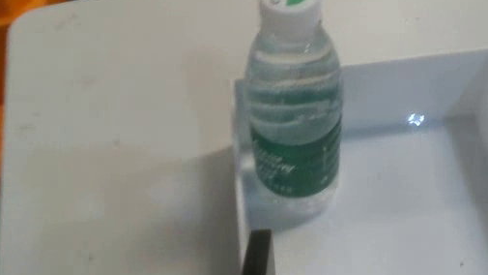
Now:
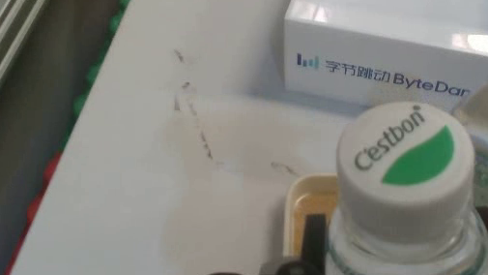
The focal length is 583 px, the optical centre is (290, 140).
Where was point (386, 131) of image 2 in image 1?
moved
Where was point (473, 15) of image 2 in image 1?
[436, 189]
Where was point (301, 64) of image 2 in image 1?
out of view
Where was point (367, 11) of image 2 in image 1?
[315, 226]
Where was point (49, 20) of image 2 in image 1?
out of view
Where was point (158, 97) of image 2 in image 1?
out of view
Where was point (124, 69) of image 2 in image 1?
out of view
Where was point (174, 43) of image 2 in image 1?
out of view
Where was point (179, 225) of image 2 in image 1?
out of view
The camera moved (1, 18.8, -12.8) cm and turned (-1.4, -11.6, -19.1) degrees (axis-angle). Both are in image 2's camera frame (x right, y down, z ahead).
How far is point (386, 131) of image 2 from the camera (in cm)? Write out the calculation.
In image 1: it moved, so can't triangulate
Estimated depth ≈ 14.7 cm
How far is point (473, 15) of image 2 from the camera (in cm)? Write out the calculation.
In image 1: (436, 189)
Lens distortion: small
Corrected for the turn = (436, 189) rotated by (1.4, 11.6, 19.1) degrees = (543, 246)
Parallax in y = 246 - 15 = 231 px
Pixels from centre = 246 - 140 = 106 px
Depth = (focal length × move down - pixels from centre × move ahead) / parallax = (583 × 18.8 - 106 × (-12.8)) / 231 = (10960.4 - (-1356.8)) / 231 = 12317.2 / 231 = 53.3 cm
